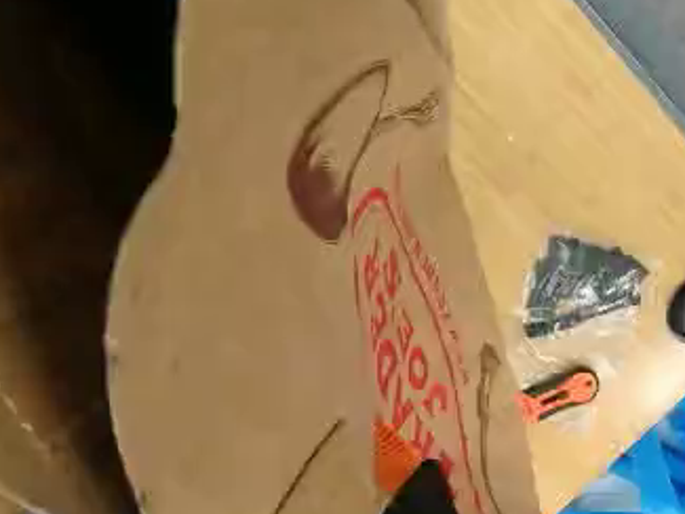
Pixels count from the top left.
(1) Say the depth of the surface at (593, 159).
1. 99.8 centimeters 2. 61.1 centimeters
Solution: 2
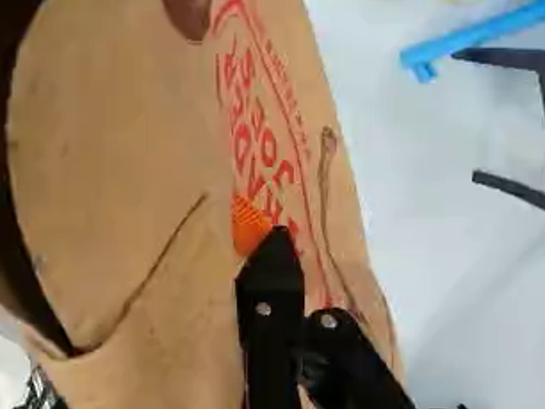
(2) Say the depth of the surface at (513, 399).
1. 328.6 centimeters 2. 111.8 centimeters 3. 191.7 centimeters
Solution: 3
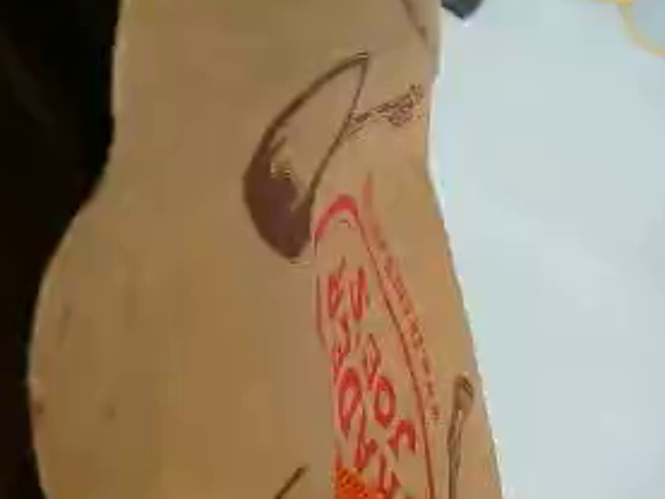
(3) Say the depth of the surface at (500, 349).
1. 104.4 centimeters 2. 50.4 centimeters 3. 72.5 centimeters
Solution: 1
